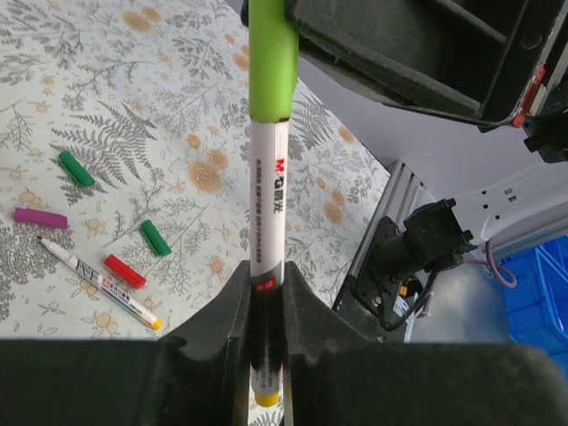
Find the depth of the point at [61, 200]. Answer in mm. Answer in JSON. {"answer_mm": 356}
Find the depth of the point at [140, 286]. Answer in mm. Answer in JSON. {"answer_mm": 357}
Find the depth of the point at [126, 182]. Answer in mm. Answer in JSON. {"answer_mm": 409}
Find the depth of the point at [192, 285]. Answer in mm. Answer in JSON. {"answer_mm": 397}
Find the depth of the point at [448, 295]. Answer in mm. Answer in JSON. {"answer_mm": 692}
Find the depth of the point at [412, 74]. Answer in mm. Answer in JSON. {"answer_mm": 108}
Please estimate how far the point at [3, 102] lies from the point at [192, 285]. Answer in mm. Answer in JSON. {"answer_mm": 261}
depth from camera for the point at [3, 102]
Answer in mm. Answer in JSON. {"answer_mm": 368}
